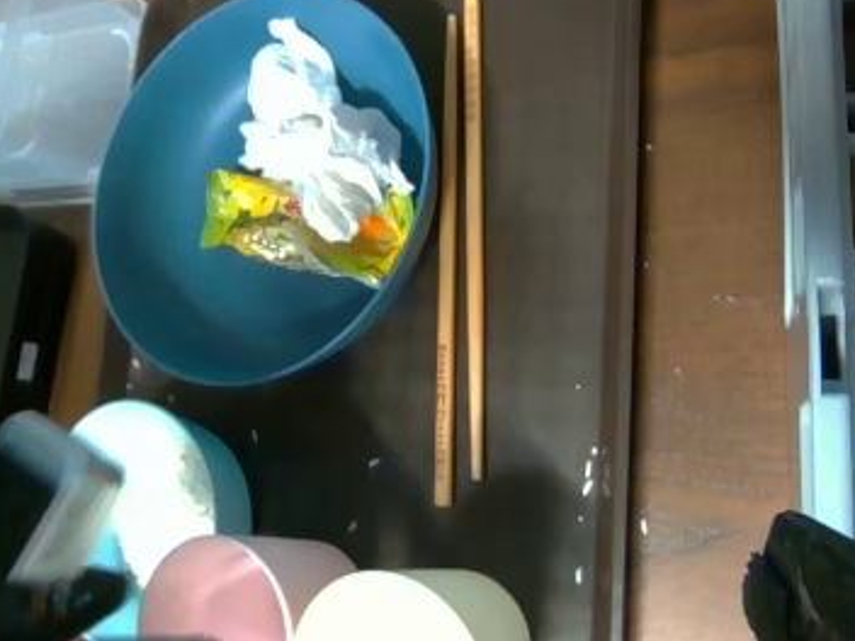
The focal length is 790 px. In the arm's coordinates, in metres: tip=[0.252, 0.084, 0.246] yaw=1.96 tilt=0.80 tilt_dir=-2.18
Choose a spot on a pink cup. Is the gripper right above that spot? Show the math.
Pink cup: at (231, 591)
Where the gripper would land: (670, 512)
Error right in the picture ≈ -0.159 m
Error up in the picture ≈ -0.031 m
Picture right, in the arm's axes = (cos(yaw), sin(yaw)) = (cos(1.96), sin(1.96)) = (-0.379, 0.925)
Picture up, in the arm's axes = (-sin(yaw), cos(yaw)) = (-0.925, -0.379)
Move = error right * picture right + error up * picture up = -0.159 * (-0.379, 0.925) + (-0.031) * (-0.925, -0.379) = (0.089, -0.135) m
Target = tip + move = (0.252, 0.084) + (0.089, -0.135) = (0.341, -0.051) m
Length of the move = sqrt(0.089^2 + (-0.135)^2) = 0.162 m
Lined up (within 0.02 m)? 0.162 >= 0.02, so no
